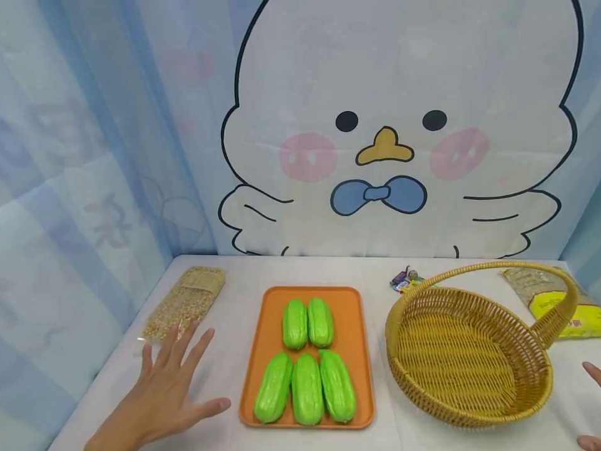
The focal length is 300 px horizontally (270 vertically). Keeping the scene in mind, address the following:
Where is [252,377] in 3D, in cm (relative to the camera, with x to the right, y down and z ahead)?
(-8.3, 29.3, 53.0)

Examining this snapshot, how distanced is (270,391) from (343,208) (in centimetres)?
42.4

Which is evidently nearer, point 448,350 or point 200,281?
point 448,350

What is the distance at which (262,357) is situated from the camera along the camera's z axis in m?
0.56

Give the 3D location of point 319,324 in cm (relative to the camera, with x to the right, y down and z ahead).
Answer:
(3.7, 20.7, 57.3)

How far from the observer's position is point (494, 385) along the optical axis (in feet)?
1.63

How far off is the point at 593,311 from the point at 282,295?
2.022ft

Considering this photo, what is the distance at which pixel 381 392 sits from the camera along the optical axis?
0.50 meters

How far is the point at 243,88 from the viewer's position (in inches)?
22.32

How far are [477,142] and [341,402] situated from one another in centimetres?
56.2

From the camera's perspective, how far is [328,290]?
0.69 metres

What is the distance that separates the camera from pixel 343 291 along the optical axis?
67.8 centimetres

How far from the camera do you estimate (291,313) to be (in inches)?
23.57

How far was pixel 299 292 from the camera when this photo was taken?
68.8 cm

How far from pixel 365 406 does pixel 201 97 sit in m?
0.65

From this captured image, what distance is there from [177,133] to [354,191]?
0.38m

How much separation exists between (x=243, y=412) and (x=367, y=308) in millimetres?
321

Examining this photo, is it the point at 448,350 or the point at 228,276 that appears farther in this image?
the point at 228,276

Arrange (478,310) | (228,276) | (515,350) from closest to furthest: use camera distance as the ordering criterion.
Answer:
(515,350) → (478,310) → (228,276)

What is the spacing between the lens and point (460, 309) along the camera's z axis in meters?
0.60

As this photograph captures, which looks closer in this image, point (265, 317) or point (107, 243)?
point (107, 243)

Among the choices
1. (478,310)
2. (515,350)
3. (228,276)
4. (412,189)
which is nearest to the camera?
(515,350)

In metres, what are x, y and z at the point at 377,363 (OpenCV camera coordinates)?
(0.142, 0.279, 0.545)
